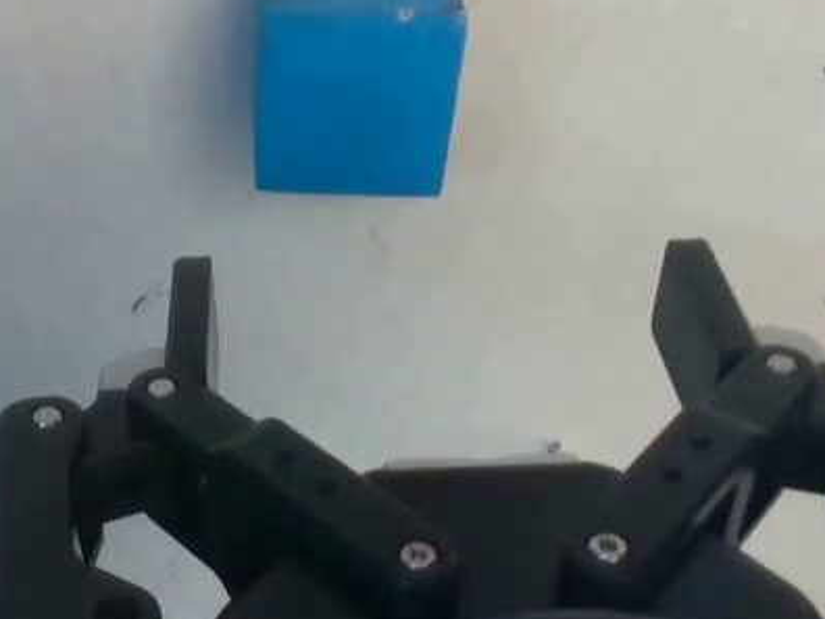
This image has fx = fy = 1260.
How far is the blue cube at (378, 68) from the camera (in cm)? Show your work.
Physical size ≈ 5.0 cm
Opposite edges: (257, 65), (459, 71)
Apparent size = √((459 - 257)² + (71 - 65)²) = 202 px
Distance = focal length × physical size / apparent size = 1260 × 5.0 / 202 = 31.2 cm
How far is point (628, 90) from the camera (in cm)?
37.3
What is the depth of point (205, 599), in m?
0.51
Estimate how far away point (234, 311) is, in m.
0.42
